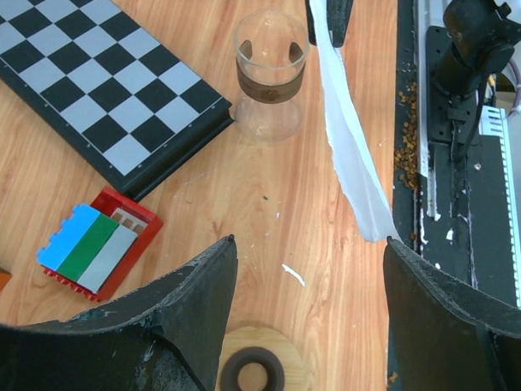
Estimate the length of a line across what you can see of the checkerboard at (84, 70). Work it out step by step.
Physical size ≈ 16.0 cm
Edges: (41, 116), (133, 20)
Size in pixels = √((133 - 41)² + (116 - 20)²) = 133 px
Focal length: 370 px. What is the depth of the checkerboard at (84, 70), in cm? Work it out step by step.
Distance = focal length · physical size / size in pixels = 370 · 16.0 / 133 = 44.5 cm
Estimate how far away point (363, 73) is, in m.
0.525
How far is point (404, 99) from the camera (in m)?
0.533
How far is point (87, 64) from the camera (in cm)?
42.9
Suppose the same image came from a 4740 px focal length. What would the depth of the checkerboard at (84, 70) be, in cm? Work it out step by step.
Distance = focal length · physical size / size in pixels = 4740 · 16.0 / 133 = 570.2 cm
